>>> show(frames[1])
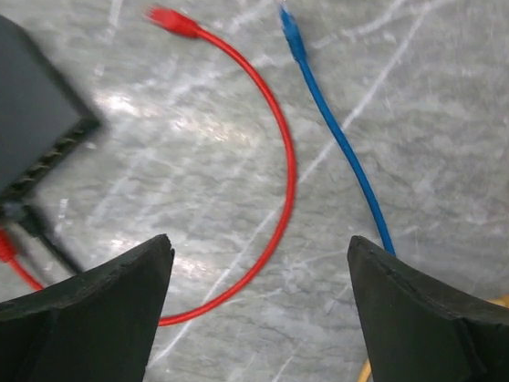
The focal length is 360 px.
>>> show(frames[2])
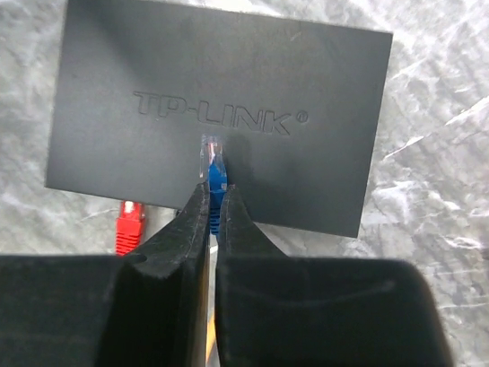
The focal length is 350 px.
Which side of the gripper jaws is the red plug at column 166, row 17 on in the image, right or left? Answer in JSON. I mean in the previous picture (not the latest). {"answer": "left"}
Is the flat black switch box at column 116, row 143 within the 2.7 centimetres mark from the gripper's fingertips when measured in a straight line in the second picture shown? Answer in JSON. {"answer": false}
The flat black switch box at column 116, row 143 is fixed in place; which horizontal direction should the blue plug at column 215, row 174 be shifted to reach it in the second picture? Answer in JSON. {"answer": "left"}
